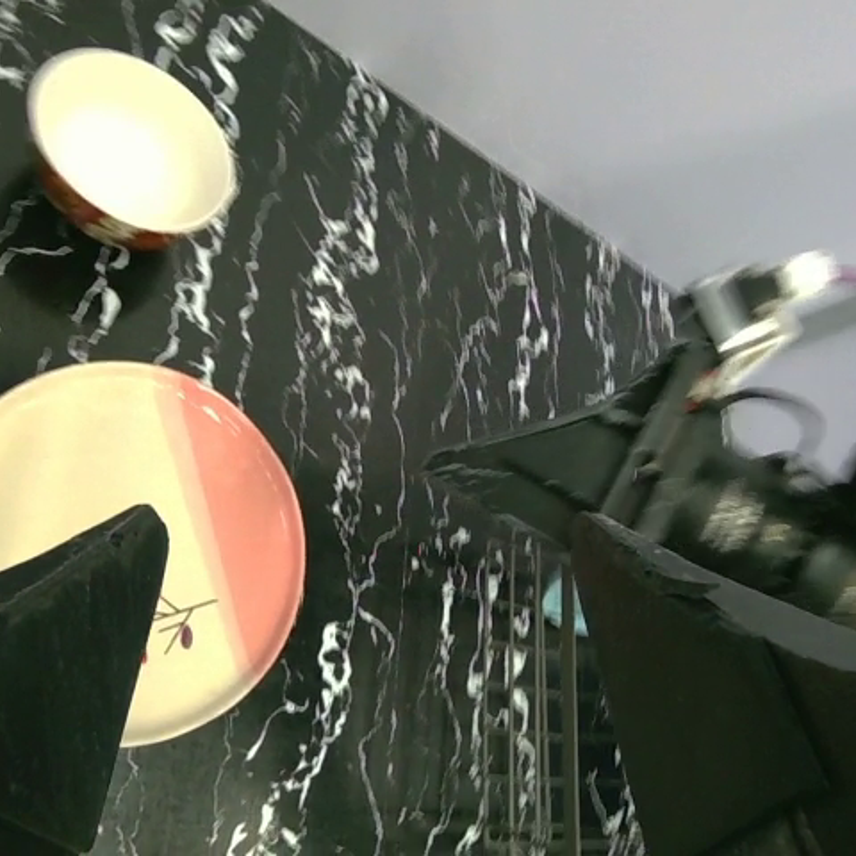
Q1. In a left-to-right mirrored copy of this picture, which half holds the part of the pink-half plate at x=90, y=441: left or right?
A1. right

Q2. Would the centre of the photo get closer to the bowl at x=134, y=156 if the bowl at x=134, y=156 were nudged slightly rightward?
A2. yes

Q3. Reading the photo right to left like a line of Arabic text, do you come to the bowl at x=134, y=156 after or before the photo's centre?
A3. after

